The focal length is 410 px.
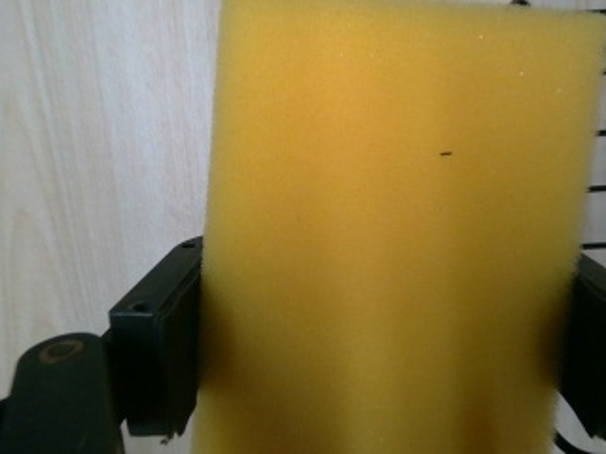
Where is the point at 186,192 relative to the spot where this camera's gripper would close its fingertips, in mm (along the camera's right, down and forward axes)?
(-61, -20, 54)

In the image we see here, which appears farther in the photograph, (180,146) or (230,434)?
(180,146)

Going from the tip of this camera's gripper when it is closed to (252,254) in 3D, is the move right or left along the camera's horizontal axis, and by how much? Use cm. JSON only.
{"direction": "left", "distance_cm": 2.4}

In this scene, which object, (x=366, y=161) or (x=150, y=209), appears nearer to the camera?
(x=366, y=161)

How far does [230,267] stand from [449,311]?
35 millimetres

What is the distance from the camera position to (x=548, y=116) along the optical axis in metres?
0.059

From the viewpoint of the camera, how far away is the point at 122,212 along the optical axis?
0.549 feet

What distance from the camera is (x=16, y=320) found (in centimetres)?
17.3

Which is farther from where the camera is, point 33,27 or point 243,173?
point 33,27

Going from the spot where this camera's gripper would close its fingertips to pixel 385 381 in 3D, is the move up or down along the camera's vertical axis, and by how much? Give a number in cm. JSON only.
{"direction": "down", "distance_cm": 1.8}

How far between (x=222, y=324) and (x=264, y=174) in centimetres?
2.6

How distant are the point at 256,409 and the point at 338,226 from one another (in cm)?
3.4

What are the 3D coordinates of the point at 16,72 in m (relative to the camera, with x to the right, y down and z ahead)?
(-0.111, -0.060, 0.165)

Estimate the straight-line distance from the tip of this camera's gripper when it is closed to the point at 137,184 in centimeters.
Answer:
10.0

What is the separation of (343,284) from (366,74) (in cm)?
3.2

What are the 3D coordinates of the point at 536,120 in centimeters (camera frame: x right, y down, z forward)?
(3.5, -1.6, 5.9)

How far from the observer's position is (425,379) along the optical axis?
6.4 centimetres

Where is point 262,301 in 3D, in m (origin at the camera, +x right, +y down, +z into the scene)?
(-0.006, 0.012, 0.065)

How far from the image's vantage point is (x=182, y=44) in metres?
0.161

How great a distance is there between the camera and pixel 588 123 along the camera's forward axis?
0.062m

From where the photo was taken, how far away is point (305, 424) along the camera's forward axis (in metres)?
0.067

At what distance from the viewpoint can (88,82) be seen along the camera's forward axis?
16.4 cm

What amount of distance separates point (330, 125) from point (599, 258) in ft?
0.512

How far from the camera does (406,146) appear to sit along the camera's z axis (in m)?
0.060

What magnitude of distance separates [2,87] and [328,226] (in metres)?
0.167
